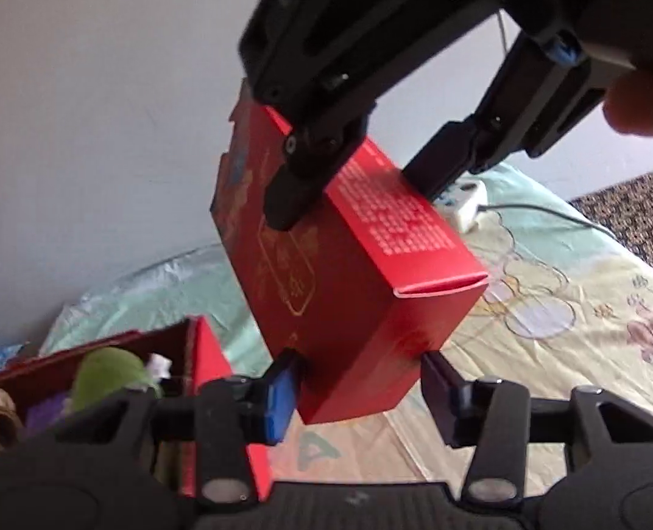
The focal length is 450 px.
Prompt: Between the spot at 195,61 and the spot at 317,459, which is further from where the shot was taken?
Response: spot at 195,61

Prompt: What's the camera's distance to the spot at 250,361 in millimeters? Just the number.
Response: 443

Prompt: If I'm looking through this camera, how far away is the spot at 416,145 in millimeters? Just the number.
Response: 662

